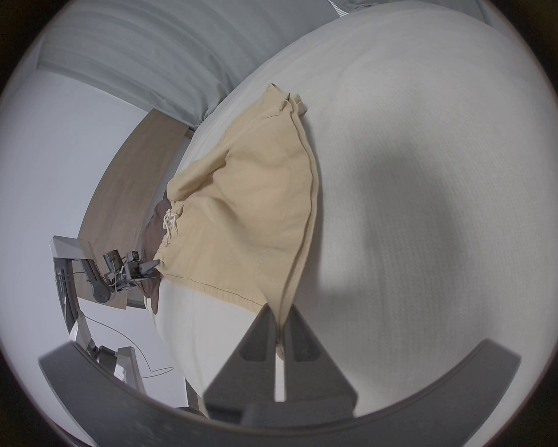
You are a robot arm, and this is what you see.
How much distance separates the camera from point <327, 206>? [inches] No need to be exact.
4 in
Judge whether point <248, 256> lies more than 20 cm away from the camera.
nope
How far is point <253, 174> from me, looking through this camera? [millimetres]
161 mm
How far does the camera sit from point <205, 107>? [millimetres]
982 mm
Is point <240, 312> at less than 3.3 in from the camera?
nope
